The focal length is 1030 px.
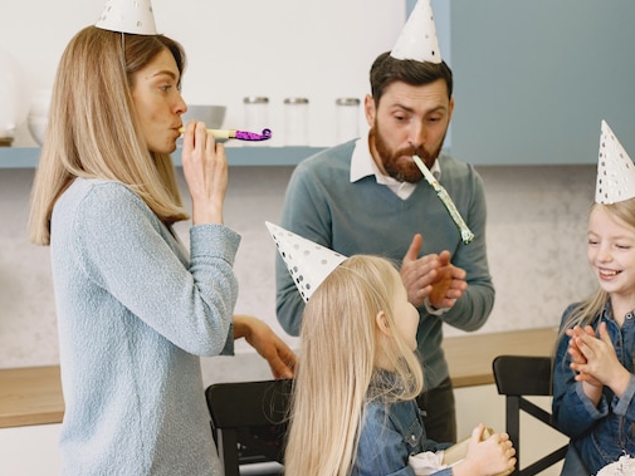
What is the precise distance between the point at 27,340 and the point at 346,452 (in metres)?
1.50

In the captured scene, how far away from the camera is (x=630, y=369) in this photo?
6.77 feet

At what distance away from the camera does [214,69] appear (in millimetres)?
2932

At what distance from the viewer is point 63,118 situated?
5.12 feet

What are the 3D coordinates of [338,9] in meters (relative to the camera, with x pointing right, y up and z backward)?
(0.06, 0.68, -3.05)

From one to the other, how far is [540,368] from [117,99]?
107 centimetres

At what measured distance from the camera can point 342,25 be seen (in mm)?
3057

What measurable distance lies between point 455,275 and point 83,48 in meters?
0.88

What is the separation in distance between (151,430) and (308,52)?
5.70ft

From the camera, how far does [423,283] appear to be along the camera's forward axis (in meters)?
1.95

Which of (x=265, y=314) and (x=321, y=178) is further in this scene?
(x=265, y=314)

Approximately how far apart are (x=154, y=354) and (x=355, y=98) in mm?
1621

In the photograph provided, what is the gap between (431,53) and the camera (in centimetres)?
215

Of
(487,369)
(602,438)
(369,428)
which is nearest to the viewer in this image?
(369,428)

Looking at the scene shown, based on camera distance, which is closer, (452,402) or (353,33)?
(452,402)

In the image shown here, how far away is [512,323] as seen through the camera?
11.0ft

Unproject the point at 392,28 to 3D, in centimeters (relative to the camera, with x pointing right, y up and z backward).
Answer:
(23, 64, -311)

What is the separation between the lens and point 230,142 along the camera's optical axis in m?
2.82

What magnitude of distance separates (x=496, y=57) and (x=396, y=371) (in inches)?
54.5

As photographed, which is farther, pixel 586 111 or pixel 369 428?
pixel 586 111

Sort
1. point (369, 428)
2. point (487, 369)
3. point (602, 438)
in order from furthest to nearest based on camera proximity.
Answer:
point (487, 369), point (602, 438), point (369, 428)

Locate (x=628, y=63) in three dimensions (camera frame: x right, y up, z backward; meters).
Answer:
(0.91, 0.51, -3.00)

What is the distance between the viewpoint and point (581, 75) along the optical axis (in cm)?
296
